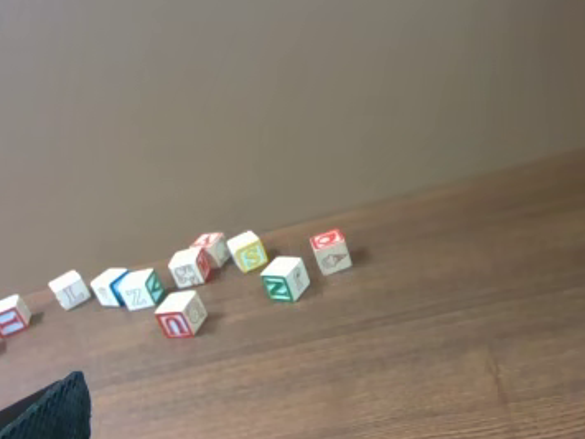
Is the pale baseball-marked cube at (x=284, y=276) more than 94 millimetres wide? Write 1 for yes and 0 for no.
0

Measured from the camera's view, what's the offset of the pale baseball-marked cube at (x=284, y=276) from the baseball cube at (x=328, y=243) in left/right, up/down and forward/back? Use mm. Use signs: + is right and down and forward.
[-39, 28, -25]

